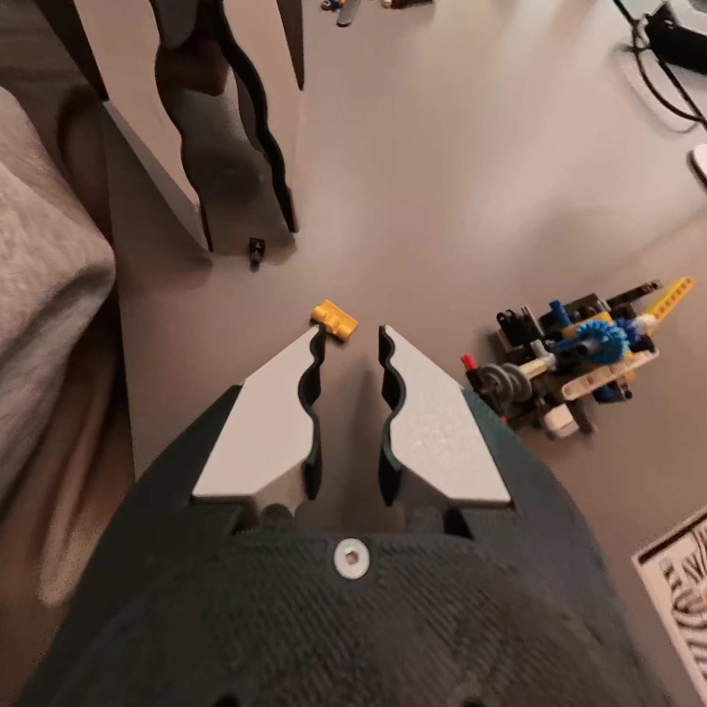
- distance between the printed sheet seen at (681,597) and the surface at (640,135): 398mm
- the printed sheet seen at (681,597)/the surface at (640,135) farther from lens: the surface at (640,135)
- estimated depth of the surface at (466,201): 224mm
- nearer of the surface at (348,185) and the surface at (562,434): the surface at (562,434)
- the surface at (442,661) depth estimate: 40mm
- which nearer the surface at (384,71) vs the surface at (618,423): the surface at (618,423)
